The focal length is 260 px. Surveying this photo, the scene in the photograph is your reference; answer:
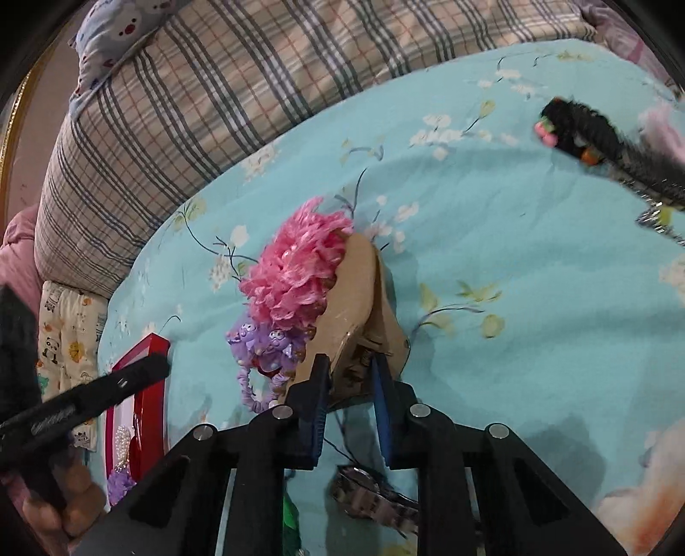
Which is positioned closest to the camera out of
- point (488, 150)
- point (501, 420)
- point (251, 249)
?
point (501, 420)

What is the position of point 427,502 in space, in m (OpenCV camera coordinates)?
(0.018, 0.048, 0.044)

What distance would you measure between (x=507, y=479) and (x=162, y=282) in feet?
1.381

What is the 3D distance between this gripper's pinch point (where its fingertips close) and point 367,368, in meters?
0.009

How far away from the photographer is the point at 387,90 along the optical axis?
0.237 metres

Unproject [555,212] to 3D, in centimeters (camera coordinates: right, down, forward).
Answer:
(11.2, -4.3, 10.4)

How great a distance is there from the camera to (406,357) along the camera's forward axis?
0.416ft

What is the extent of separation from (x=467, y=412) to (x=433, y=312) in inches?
2.10

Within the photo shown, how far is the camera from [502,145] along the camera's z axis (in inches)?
5.34

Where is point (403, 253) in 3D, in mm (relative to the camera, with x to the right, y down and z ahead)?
(34, -24, 156)

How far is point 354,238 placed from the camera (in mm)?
149

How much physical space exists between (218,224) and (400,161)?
0.748ft

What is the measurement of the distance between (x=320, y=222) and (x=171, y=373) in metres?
0.255

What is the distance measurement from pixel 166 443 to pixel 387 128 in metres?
0.393

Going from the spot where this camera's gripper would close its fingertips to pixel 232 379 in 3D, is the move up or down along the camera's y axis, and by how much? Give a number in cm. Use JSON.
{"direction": "down", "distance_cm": 4.0}

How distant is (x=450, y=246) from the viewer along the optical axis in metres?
0.138

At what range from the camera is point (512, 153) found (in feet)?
0.428

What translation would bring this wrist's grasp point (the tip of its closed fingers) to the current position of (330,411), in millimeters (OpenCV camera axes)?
(-11, 32, 13)

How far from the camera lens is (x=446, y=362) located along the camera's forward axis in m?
0.114

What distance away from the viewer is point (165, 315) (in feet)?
0.983

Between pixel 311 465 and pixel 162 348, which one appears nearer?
pixel 311 465

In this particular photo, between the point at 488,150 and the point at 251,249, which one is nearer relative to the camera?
the point at 488,150

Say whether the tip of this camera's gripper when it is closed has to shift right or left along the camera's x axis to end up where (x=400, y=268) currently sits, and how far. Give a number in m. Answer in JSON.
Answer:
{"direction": "right", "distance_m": 0.030}

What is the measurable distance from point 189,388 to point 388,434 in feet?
0.793

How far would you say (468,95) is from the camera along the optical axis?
171mm

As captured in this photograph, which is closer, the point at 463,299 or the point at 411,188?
the point at 463,299

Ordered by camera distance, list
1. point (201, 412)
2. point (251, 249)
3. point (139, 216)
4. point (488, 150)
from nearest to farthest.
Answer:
point (488, 150) → point (201, 412) → point (251, 249) → point (139, 216)
